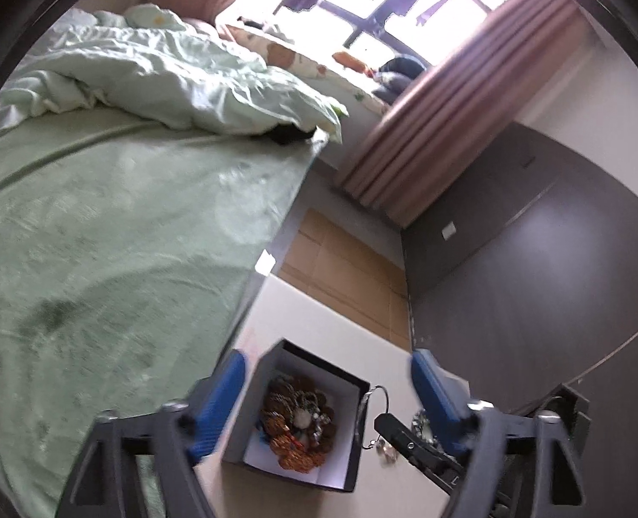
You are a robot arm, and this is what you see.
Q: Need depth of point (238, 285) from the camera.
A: 29.9 cm
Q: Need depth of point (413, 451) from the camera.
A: 13.8 cm
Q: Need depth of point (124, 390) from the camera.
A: 15.2 cm
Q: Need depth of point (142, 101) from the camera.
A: 35.9 cm
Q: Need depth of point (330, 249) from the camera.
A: 121.3 cm
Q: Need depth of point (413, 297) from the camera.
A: 127.1 cm
